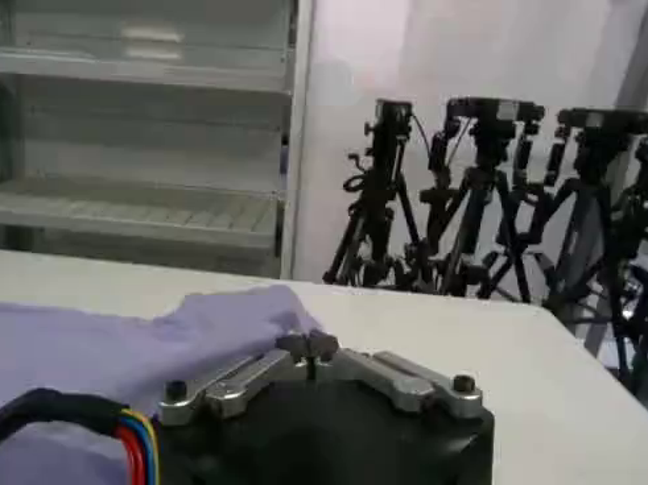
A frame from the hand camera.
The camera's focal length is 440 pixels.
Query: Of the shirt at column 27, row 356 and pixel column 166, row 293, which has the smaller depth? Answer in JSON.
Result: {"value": "shirt at column 27, row 356"}
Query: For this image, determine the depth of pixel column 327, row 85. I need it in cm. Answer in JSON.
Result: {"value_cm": 139.6}
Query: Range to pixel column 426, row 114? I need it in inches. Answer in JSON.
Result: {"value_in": 58.7}
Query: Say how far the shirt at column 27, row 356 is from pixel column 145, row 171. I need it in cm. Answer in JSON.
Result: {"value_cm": 104.8}
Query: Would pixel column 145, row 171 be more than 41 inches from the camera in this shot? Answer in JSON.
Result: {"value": true}
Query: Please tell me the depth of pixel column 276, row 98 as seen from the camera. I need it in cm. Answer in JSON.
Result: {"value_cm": 130.6}
